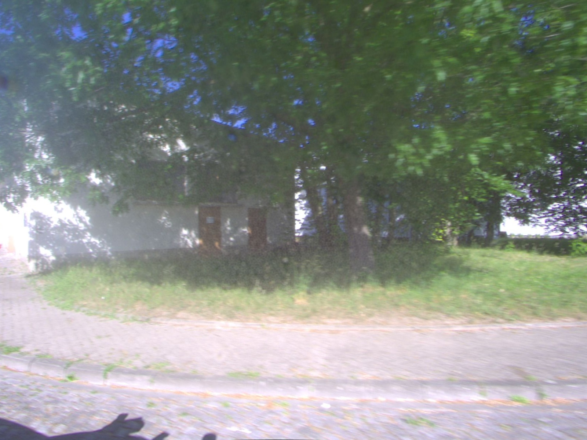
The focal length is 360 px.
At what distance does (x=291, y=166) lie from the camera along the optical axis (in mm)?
4871

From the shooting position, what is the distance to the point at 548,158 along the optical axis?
611 centimetres

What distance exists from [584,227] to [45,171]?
1703cm

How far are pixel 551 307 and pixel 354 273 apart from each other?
3.13 m

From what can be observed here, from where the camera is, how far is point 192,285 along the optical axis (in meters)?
6.95

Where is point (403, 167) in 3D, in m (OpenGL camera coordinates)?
(1.26, 0.58, -4.23)

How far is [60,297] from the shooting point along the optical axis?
20.8ft

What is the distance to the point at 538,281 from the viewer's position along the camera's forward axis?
25.6 ft

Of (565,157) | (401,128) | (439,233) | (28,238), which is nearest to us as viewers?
(401,128)

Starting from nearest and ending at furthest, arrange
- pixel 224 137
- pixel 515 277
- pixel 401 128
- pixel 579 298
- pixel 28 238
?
pixel 401 128 < pixel 224 137 < pixel 579 298 < pixel 515 277 < pixel 28 238

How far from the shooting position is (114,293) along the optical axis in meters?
6.37

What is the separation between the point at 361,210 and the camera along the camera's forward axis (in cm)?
715

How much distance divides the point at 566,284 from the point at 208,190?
703 cm

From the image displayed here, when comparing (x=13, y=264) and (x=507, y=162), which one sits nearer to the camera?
(x=507, y=162)

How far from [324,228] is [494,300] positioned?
757cm

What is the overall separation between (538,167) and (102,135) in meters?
7.42

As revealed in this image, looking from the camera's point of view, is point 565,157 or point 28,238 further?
point 565,157

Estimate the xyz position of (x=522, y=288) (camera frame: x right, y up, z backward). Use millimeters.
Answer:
(4268, -1240, -6957)

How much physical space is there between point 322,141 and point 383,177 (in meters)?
1.85

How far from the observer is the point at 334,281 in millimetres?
7143

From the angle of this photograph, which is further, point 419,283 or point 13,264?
point 13,264

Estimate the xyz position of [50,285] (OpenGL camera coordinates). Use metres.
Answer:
(-5.03, -1.30, -7.16)

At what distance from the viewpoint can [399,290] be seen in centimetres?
650
